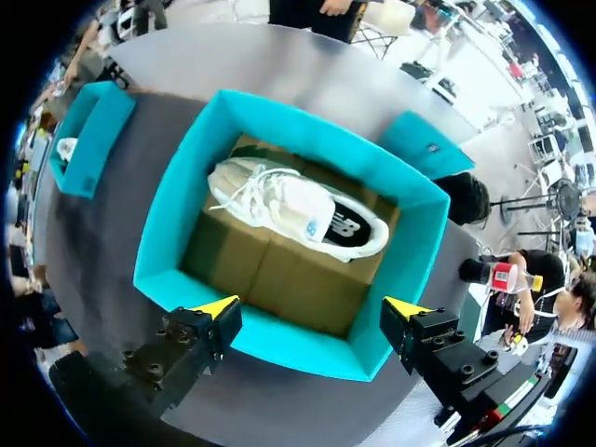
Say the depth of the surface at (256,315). Maybe 303 millimetres.
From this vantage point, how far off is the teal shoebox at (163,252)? Around 240 millimetres.
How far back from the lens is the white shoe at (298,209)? Around 254 millimetres.
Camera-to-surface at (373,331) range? Looks like 276 millimetres.
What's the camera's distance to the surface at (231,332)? 94 millimetres or so.
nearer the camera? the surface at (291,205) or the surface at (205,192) The surface at (291,205) is the nearer one.
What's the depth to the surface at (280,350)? That's 228 millimetres.
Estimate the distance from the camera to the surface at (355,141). It's about 230 millimetres away.
